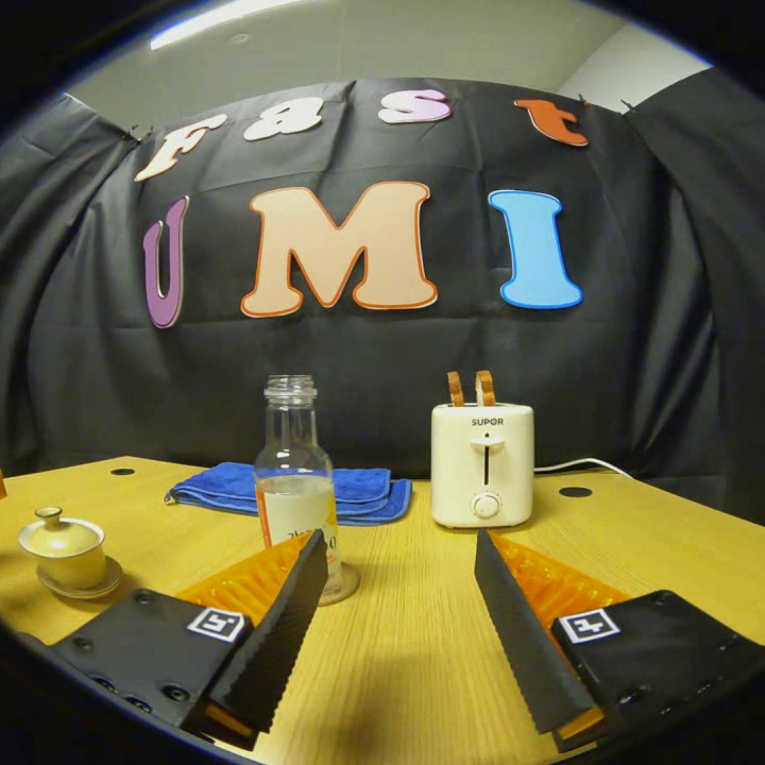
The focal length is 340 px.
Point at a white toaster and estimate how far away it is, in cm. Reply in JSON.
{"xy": [480, 463], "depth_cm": 36.7}
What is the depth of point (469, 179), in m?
0.566
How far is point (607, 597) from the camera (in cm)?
7.6
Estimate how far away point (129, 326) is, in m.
0.634
